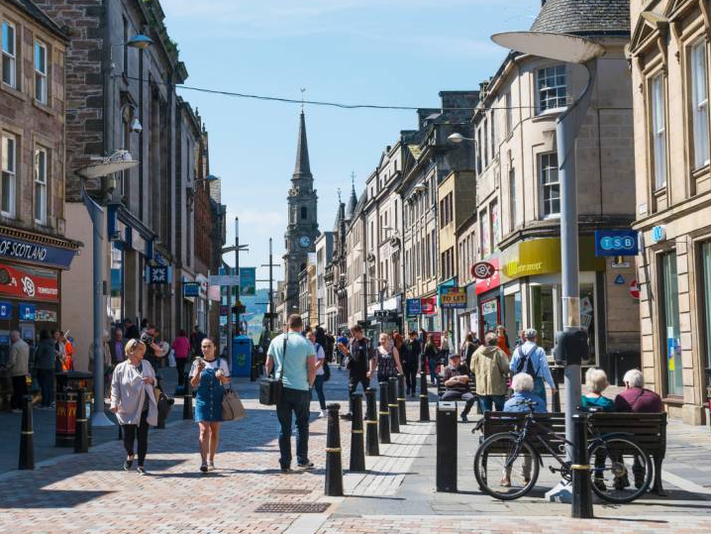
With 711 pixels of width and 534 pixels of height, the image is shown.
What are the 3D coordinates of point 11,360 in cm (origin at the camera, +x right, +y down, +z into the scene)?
(-752, 203, 2493)

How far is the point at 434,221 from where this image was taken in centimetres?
6872

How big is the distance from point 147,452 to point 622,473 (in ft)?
25.3

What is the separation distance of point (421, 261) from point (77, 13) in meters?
41.6

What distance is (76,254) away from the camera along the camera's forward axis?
104 ft

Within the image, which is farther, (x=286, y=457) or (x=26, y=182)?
(x=26, y=182)

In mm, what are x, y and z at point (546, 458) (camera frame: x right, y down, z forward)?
(2528, 2534, 15144)

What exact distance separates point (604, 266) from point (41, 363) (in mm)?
19973

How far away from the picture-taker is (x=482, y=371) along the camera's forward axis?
19.2m

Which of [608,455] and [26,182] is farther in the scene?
[26,182]

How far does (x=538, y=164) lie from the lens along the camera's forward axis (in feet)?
132

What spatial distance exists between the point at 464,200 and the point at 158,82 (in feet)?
61.7

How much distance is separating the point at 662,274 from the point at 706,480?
398 inches

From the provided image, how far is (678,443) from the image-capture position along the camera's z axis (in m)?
17.1

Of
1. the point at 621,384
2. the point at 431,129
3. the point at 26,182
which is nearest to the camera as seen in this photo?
the point at 26,182

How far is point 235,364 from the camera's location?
41633 mm

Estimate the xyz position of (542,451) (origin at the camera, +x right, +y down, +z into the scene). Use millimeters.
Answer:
(1946, 1919, 11904)

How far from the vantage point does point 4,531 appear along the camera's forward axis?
988cm

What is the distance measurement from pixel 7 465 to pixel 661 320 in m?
13.0

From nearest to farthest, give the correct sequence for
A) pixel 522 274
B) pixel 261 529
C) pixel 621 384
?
pixel 261 529
pixel 621 384
pixel 522 274

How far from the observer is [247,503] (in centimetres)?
1149

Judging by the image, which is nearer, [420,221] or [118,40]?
[118,40]

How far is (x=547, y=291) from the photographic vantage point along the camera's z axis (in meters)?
40.5
